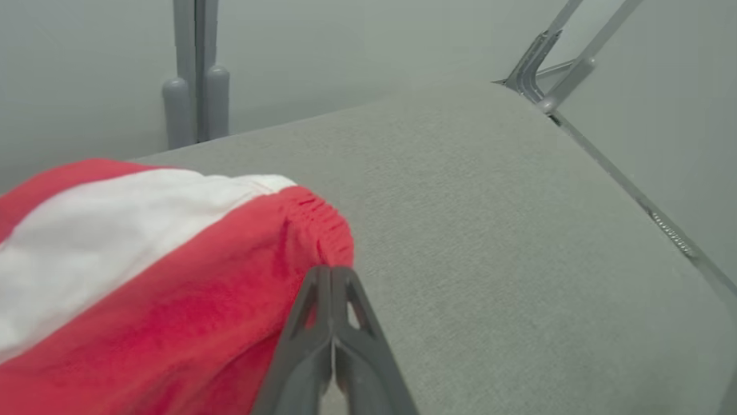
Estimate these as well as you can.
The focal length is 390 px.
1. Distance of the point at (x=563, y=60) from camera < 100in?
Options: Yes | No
Yes
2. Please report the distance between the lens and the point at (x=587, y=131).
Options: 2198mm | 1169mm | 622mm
1169mm
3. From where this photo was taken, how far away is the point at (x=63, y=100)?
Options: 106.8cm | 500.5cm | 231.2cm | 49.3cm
49.3cm
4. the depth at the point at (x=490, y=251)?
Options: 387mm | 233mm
387mm
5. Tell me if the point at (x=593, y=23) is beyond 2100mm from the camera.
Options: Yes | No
No
